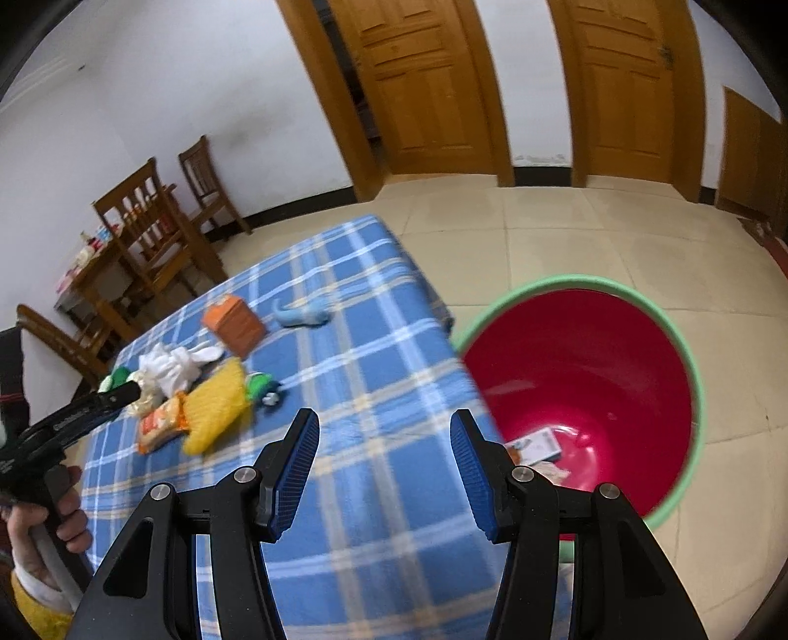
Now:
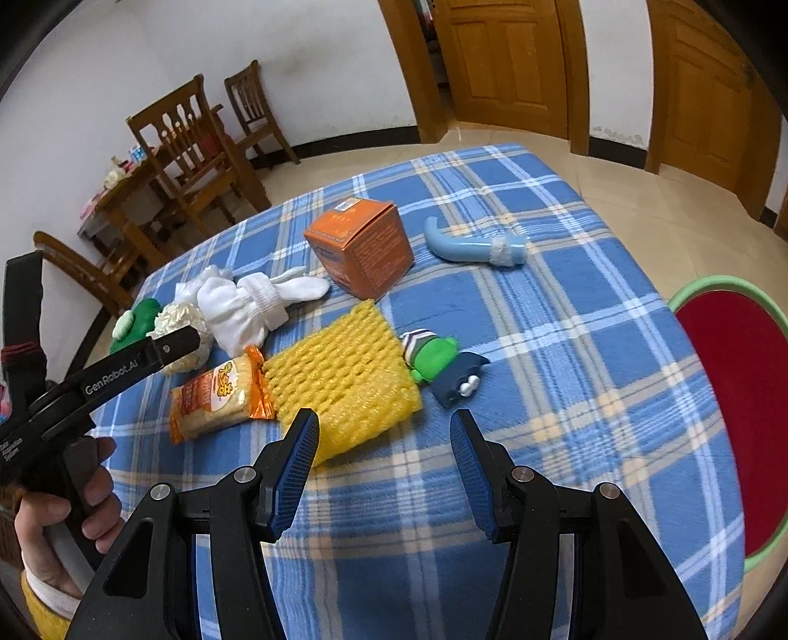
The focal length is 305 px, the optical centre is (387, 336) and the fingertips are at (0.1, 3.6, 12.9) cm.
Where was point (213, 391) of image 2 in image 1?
[159, 417]
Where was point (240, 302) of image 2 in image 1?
[171, 365]
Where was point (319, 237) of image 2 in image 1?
[206, 323]
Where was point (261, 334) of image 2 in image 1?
[185, 383]
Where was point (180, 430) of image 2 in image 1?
[143, 445]
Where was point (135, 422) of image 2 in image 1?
[117, 451]
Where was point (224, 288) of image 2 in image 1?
[162, 357]
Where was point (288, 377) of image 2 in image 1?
[193, 404]
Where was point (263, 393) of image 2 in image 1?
[184, 415]
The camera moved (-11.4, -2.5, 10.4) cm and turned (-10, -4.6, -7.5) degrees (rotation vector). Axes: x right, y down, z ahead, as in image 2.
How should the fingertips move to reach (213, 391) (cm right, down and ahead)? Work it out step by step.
Same point in image 1: (159, 417)
Lens distortion: too large to triangulate
Depth ≈ 16.4 cm
Right of the camera ≈ -10.7 cm
Down from the camera ≈ 3.4 cm
Offset = (right, down, depth) - fingertips = (-10.7, 3.4, 16.4) - (0.1, 3.6, 12.9) = (-10.8, -0.2, 3.5) cm
Would closing now pinch that exact spot? no
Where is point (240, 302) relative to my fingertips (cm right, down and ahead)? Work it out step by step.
Same point in image 1: (171, 365)
Lens distortion: too large to triangulate
Depth ≈ 17.3 cm
Right of the camera ≈ -9.1 cm
Down from the camera ≈ -2.1 cm
Offset = (right, down, depth) - fingertips = (-9.1, -2.1, 17.3) - (0.1, 3.6, 12.9) = (-9.2, -5.7, 4.4) cm
Would closing now pinch that exact spot? no
